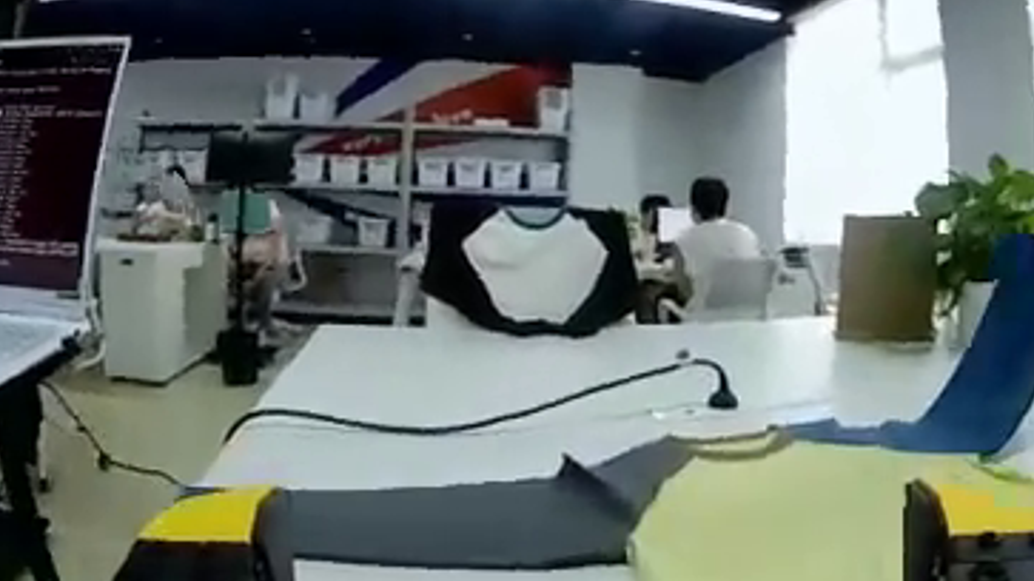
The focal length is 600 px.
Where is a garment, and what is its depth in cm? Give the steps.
Pixel: (522, 274)
Edge pixels: (426, 261), (636, 279)
Span in the image = √((636 - 426)² + (279 - 261)²) = 211 px
Actual span ≈ 46.3 cm
Depth = focal length · actual span / span in the image = 600 · 46.3 / 211 = 131.7 cm
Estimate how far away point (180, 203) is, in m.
3.695
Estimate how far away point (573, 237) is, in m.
1.361
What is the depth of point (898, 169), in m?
3.424
